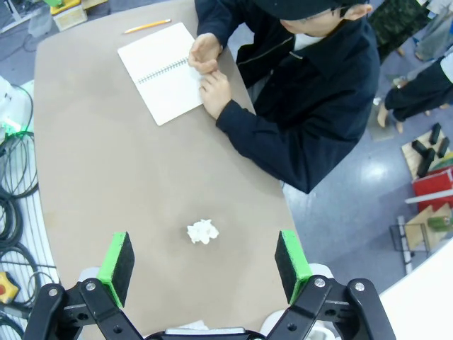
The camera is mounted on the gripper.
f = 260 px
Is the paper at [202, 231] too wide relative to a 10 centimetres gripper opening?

no

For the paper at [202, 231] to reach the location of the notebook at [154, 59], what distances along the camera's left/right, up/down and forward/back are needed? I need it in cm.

14.4 to the left; 44.3 up; 8.4 forward

